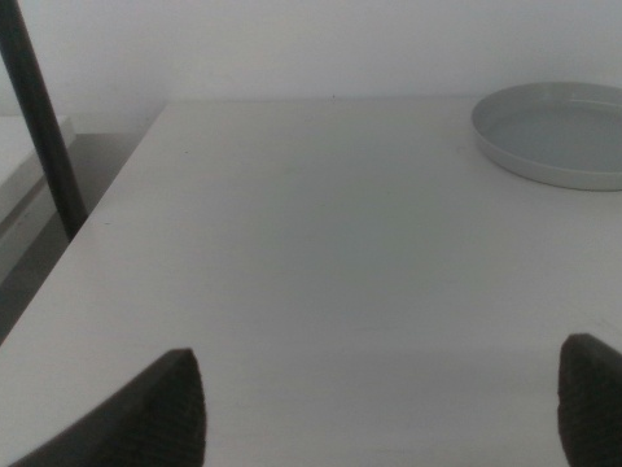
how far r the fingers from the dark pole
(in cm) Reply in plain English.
Straight-line range from the fingertips to the dark pole: 38.9 centimeters.

